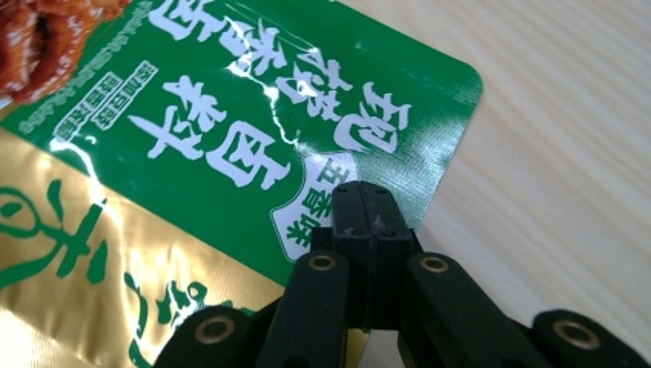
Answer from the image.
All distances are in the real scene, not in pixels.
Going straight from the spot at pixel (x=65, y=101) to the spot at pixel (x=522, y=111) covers 19.9 centimetres.
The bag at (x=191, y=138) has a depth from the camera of 13.8 centimetres.
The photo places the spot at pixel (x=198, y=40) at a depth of 14.9 centimetres.
